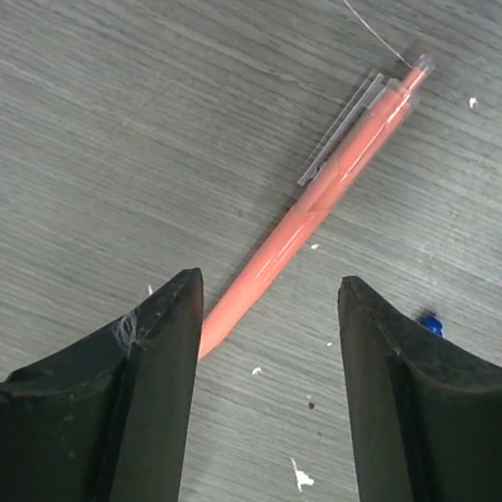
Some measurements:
**Question:** Say whether the arm needs to shift left or right to align with the orange-red pen near 397,98.
**Answer:** Right

**Question:** How far into the scene is the orange-red pen near 397,98, counting from the camera?
**Answer:** About 154 millimeters

